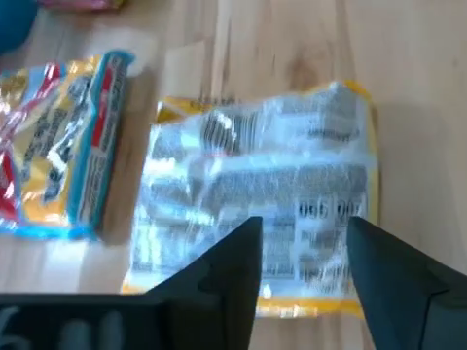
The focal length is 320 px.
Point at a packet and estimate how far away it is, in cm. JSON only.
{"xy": [41, 139], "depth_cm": 20.9}
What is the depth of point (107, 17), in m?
0.287
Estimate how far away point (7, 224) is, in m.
0.203
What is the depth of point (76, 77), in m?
0.227
